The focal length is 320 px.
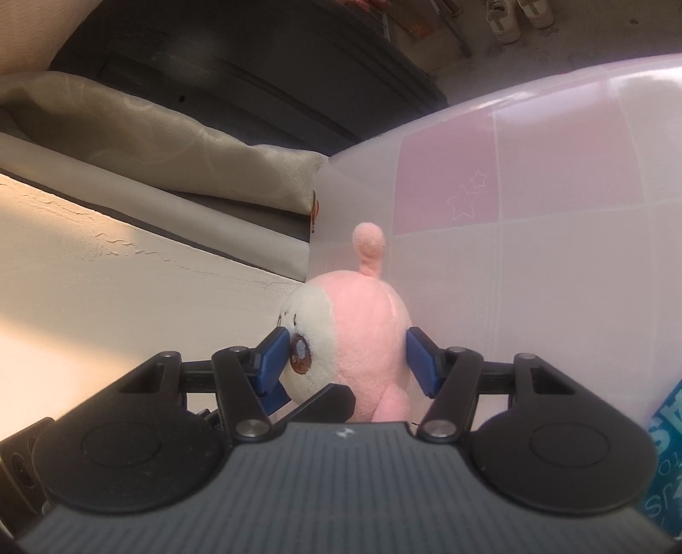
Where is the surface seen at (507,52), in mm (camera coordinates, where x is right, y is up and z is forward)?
(465, 602, 682)

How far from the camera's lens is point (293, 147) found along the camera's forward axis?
0.41 meters

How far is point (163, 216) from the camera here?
0.26 meters

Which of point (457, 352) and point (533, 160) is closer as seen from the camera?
point (457, 352)

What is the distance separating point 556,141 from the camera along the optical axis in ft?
0.57

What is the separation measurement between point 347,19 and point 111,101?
43.9cm

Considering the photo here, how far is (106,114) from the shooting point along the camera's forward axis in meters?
0.21

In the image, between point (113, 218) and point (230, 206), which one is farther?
point (230, 206)

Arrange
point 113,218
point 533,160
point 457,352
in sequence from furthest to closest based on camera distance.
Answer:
point 113,218
point 533,160
point 457,352

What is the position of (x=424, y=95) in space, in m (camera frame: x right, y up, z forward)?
(0.167, 0.353, 0.597)

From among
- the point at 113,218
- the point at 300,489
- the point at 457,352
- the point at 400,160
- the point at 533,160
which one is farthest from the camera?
the point at 400,160

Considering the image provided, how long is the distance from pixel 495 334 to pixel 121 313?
0.30 meters

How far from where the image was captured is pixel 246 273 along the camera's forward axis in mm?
313

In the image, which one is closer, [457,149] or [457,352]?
[457,352]

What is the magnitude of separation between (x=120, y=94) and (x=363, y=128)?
373mm

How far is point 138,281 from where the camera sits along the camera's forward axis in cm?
24.3

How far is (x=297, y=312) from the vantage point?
0.416 feet

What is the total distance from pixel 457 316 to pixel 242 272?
0.21 meters

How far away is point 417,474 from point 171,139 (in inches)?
11.98

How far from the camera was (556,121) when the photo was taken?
17.4 centimetres

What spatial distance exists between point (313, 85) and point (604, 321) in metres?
0.46

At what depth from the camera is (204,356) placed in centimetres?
28.2

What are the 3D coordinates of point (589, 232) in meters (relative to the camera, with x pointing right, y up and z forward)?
(0.146, 0.017, 0.149)
